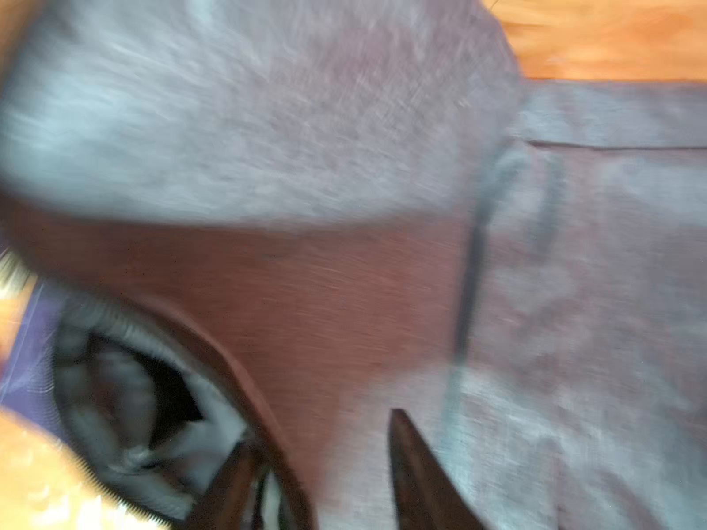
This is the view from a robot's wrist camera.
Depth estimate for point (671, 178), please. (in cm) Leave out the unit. 17.6
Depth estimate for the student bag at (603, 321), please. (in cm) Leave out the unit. 17.6
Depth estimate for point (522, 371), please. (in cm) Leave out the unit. 18.3
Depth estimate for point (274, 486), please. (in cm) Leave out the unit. 9.0
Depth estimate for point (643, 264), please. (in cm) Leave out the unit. 17.4
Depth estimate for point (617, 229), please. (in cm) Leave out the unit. 17.5
